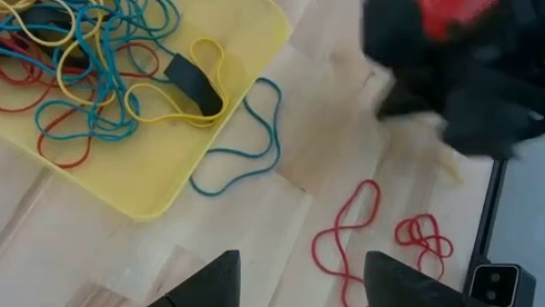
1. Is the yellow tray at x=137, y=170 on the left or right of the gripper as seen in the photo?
My answer: left.
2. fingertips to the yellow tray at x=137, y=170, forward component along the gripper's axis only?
Something like 6.4 inches.
